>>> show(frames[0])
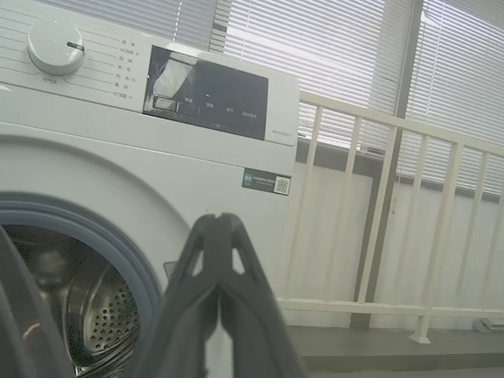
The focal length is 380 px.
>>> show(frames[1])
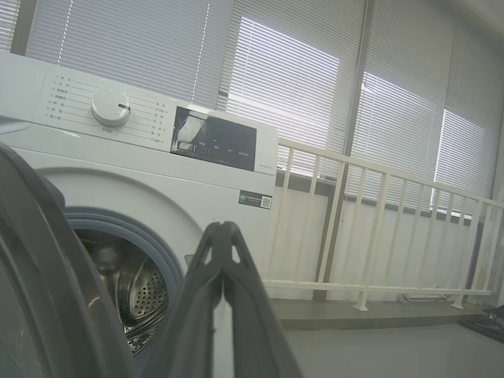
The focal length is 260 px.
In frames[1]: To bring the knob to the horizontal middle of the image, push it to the right.
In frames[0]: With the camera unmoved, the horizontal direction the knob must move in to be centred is right.
